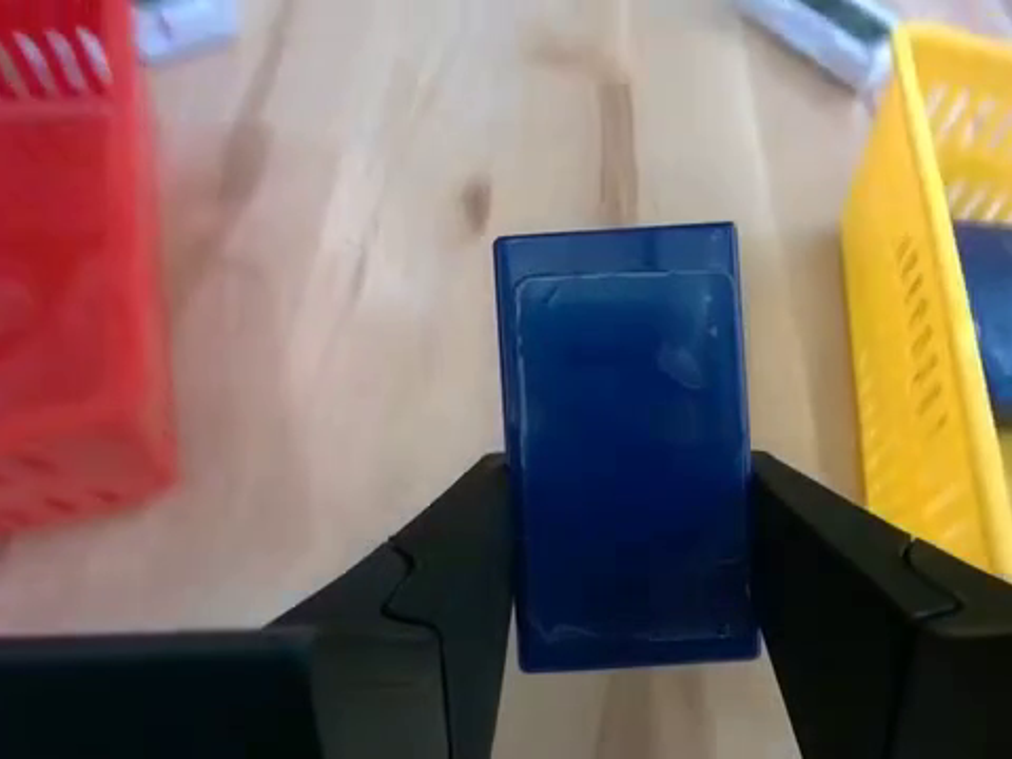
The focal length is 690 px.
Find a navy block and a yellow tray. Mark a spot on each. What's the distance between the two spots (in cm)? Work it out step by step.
Navy block: pixel (625, 443), depth ≈ 9.3 cm
Yellow tray: pixel (930, 401), depth ≈ 13.4 cm
Gap in the image plane ≈ 6.3 cm
Depth gap = 13.4 - 9.3 = 4.1 cm
Distance = √(gap in the image plane² + depth gap²) = √(6.3² + 4.1²) = 7.5 cm
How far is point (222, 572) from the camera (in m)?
0.138
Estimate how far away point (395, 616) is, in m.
0.061
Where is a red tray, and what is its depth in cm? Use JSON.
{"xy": [24, 275], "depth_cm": 16.1}
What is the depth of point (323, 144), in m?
0.202
